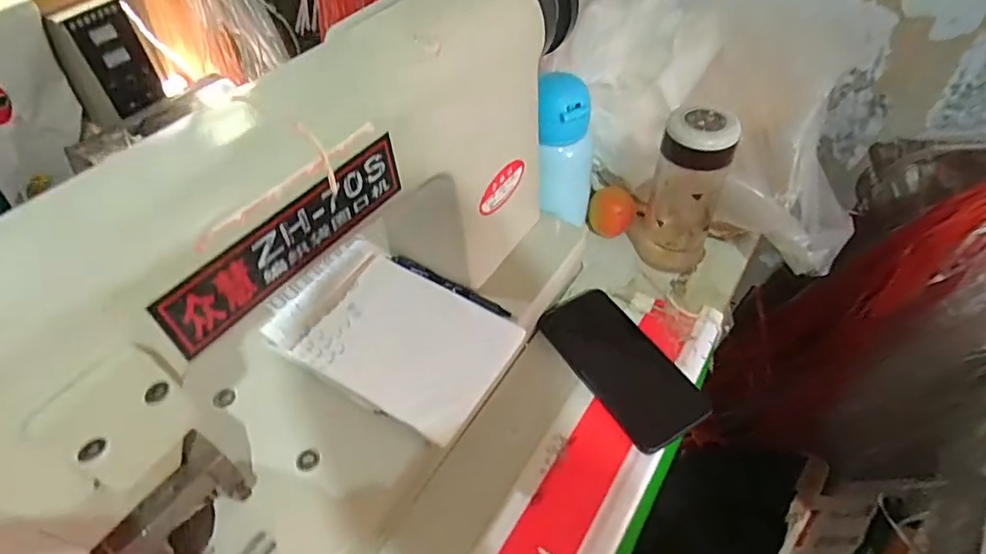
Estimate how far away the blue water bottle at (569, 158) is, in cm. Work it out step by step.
Endpoints: (565, 72), (565, 221)
True size ≈ 15.6 cm
Size in the image = 221 - 72 = 149 px
Focal length ≈ 550 px
Depth = focal length × true size / size in the image = 550 × 15.6 / 149 = 57.6 cm
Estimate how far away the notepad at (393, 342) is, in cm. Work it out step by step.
Endpoints: (304, 285), (488, 390)
True size ≈ 19.0 cm
Size in the image = √((488 - 304)² + (390 - 285)²) = 212 px
Depth = focal length × true size / size in the image = 550 × 19.0 / 212 = 49.3 cm
